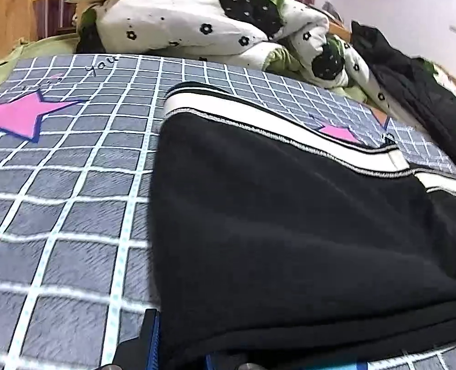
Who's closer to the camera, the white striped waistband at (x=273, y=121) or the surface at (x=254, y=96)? the white striped waistband at (x=273, y=121)
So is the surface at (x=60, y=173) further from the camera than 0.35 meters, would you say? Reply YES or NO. NO
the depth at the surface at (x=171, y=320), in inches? 4.1 inches
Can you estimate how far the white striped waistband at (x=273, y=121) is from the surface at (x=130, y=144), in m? 0.132 meters
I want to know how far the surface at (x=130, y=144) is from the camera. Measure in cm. 24.6 centimeters
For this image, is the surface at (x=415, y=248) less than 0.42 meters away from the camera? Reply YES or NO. YES
